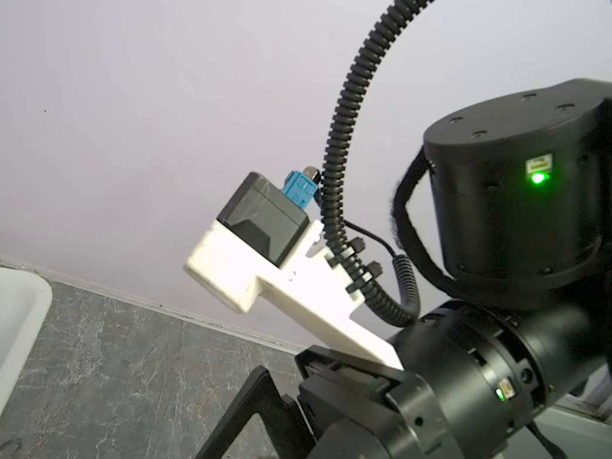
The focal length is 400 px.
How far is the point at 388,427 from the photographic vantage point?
0.356ft

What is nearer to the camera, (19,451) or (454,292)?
(454,292)

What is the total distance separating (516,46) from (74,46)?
48.3 cm

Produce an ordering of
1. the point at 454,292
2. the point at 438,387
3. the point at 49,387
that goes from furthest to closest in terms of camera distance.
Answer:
1. the point at 49,387
2. the point at 454,292
3. the point at 438,387

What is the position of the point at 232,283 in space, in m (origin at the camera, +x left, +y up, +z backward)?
(0.028, -0.019, -0.143)

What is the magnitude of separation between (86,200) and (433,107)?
1.475 feet

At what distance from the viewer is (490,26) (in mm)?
452

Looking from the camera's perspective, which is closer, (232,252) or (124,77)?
(232,252)

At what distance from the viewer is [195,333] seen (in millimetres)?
486

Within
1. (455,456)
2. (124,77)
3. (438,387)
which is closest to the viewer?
(455,456)

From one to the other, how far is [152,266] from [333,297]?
0.454 metres

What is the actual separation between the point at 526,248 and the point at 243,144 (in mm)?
383

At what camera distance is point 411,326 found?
0.185 m

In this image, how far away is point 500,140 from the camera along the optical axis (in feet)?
0.475

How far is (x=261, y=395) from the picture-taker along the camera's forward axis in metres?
0.200

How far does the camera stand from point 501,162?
0.146 m

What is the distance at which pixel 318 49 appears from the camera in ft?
1.494

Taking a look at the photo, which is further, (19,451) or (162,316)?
(162,316)

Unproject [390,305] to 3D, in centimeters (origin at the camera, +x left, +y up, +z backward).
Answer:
(-3.6, -3.2, -18.1)

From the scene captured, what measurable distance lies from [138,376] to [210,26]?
369 mm

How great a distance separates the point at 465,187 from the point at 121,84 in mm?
439

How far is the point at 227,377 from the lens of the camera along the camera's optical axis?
1.458ft

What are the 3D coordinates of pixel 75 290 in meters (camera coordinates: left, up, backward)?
(0.305, -0.075, -0.480)
